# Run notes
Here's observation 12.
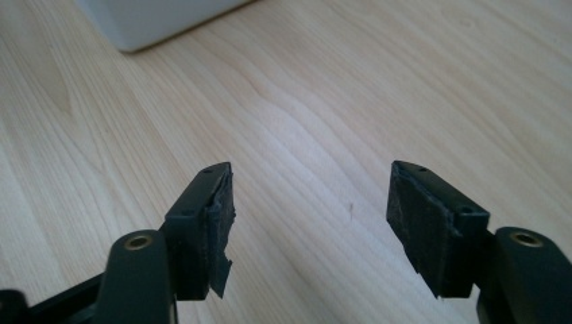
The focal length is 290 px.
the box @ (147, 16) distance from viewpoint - 18.9 centimeters
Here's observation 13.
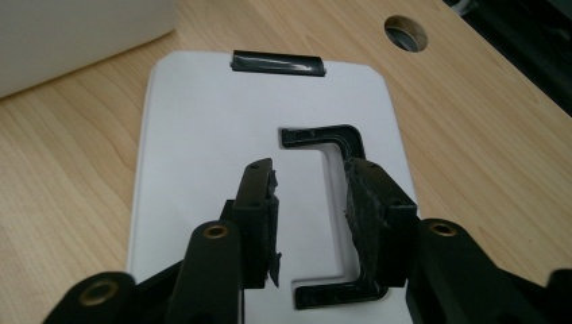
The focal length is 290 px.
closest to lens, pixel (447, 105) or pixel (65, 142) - pixel (65, 142)
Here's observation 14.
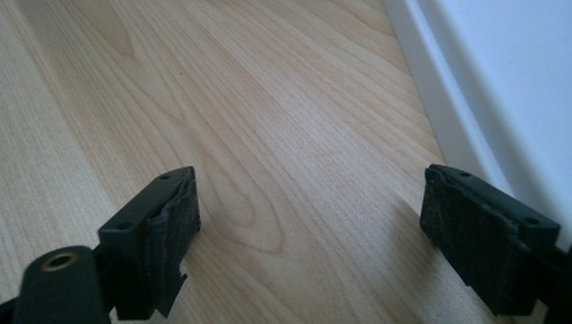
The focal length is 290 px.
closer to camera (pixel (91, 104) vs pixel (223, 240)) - pixel (223, 240)
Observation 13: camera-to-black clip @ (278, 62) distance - 21.5 centimeters
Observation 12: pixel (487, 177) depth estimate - 18.9 centimeters
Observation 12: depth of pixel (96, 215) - 15.9 centimeters
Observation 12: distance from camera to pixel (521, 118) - 21.3 centimeters
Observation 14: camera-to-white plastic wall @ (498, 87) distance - 9.9 centimeters
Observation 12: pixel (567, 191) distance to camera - 19.1 centimeters
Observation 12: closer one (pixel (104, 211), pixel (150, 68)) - pixel (104, 211)
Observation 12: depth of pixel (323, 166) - 18.3 centimeters
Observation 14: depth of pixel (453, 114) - 11.1 centimeters
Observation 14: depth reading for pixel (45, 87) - 13.5 centimeters
